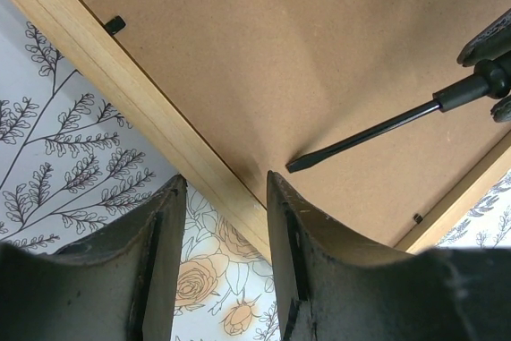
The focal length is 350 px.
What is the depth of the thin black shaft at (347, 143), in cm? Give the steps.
Real span ≈ 6.7 cm
Edges: (287, 169), (438, 104)
Apparent span = √((438 − 287)² + (169 − 104)²) = 164 px
Depth = focal length × real span ÷ apparent span = 350 × 6.7 ÷ 164 = 14.3 cm
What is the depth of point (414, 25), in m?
0.164
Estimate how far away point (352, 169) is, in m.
0.176
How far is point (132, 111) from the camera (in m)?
0.124
